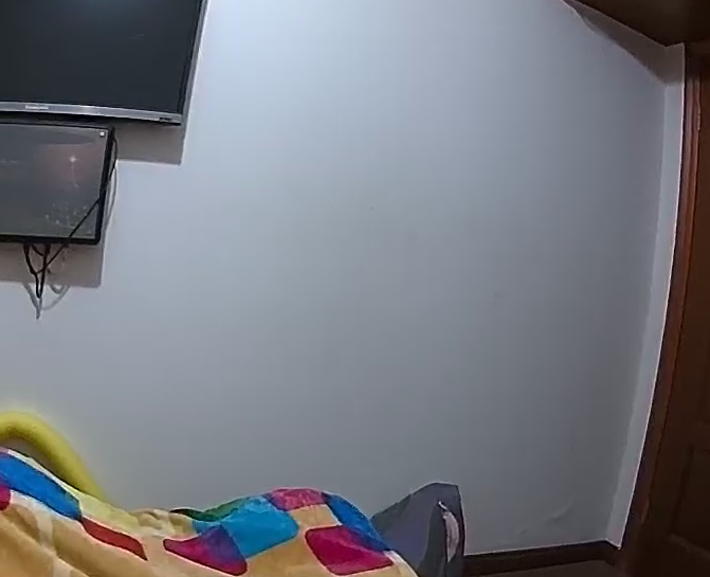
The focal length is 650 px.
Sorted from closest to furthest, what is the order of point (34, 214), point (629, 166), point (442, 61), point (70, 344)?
point (34, 214), point (70, 344), point (442, 61), point (629, 166)

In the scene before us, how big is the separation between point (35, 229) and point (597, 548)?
7.228 ft

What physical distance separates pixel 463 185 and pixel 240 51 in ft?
2.469

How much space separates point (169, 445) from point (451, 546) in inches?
31.54

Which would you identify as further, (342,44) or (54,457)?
(342,44)

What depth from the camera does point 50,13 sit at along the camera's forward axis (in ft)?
4.539

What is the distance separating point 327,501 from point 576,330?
1.378 m

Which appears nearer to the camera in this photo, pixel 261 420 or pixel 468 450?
pixel 261 420

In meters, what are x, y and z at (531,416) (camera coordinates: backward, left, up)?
(-2.074, -0.588, -0.410)

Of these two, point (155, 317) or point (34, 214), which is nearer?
point (34, 214)

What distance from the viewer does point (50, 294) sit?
1.491 m

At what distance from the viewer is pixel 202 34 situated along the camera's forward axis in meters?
1.609

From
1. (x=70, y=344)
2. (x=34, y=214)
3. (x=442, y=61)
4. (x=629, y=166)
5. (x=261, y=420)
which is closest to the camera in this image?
(x=34, y=214)

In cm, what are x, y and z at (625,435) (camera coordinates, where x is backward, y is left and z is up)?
(-226.7, -102.8, -51.9)

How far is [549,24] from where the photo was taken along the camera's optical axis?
80.14 inches

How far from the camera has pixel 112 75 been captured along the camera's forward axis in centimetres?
145.6

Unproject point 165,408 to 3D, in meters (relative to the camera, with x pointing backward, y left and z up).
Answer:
(-1.611, 0.489, -0.297)

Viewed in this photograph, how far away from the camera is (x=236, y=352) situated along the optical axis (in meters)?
1.680

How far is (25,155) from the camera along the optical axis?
1.380m

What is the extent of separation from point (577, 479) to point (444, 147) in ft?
4.091

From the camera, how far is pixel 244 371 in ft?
5.544

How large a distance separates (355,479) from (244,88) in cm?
113.6

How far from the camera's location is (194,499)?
5.400 ft
